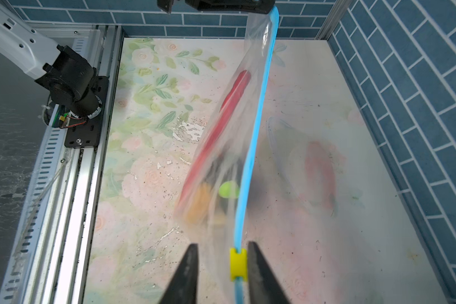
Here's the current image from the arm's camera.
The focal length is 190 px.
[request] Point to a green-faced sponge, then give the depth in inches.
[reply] I can't find the green-faced sponge in this picture.
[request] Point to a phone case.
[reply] I can't tell, because I don't see any phone case.
[request] Point to a yellow slider, then give the depth in inches.
[reply] (237,263), 3 in
